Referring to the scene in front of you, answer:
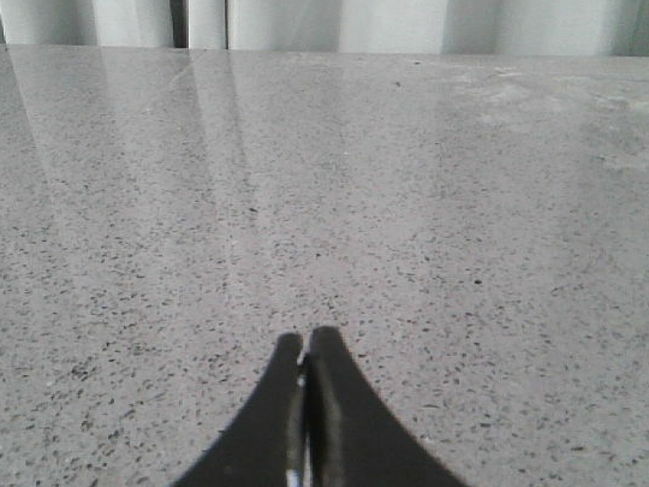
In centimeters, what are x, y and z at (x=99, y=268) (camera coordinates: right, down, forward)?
(-10.6, 1.2, 27.6)

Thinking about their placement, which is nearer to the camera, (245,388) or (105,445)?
(105,445)

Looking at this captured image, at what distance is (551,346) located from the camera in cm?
23.5

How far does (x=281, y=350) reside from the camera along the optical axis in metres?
0.104

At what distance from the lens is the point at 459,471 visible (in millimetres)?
187

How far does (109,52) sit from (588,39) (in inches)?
19.82

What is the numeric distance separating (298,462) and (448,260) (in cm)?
22.0

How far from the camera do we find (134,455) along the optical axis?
19.0cm

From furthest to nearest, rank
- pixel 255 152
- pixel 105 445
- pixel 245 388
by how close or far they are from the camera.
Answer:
pixel 255 152 → pixel 245 388 → pixel 105 445

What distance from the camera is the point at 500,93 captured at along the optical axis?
51.1 centimetres

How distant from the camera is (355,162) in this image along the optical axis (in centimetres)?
38.3

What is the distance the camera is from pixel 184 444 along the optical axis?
19.3 centimetres

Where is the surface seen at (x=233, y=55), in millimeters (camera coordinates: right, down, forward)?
(-96, -199, 618)

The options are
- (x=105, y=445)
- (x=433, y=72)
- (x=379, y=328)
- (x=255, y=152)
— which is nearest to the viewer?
(x=105, y=445)

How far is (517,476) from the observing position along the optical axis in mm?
186

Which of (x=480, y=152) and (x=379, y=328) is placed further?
(x=480, y=152)

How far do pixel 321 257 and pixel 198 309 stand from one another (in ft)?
0.217

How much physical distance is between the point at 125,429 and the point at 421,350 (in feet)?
0.361

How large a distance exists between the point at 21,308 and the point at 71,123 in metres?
0.235

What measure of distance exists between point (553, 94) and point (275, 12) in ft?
0.967

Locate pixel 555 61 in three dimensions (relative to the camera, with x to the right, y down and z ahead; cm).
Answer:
(23.2, -18.2, 59.7)

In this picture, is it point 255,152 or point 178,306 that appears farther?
point 255,152

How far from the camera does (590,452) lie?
194 mm
